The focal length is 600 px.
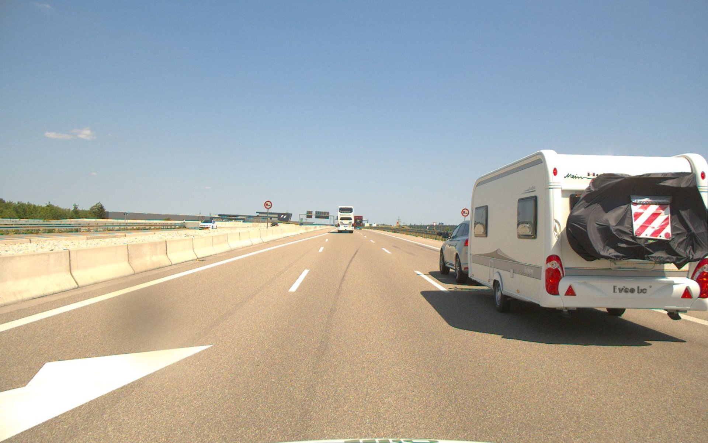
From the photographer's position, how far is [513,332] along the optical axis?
339 inches

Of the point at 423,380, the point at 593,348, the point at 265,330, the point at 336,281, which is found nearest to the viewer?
the point at 423,380

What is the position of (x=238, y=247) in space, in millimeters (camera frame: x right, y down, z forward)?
(-6611, 1517, 32282)

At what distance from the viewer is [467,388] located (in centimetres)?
559

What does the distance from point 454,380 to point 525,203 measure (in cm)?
406

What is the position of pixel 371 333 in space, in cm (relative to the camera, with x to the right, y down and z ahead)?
(17, 153, 826)

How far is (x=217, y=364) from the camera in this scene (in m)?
6.30

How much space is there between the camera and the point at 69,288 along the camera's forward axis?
497 inches

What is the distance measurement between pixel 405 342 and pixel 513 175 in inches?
149

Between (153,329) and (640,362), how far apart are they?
6.20m

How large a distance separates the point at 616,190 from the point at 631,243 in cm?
80

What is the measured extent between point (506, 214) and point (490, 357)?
3.99 metres

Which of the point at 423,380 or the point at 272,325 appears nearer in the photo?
the point at 423,380

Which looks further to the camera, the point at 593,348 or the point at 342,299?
the point at 342,299

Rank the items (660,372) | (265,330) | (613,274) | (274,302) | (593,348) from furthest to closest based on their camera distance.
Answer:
1. (274,302)
2. (265,330)
3. (593,348)
4. (613,274)
5. (660,372)

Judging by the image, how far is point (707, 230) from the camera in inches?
255

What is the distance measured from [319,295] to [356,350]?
517 centimetres

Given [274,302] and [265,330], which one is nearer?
[265,330]

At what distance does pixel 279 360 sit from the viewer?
6.62 m

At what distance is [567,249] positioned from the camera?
7.41 meters

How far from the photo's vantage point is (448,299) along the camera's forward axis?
1214cm

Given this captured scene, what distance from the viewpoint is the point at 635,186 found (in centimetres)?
656

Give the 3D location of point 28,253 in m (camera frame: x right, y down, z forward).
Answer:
(-7.00, 0.72, 12.58)
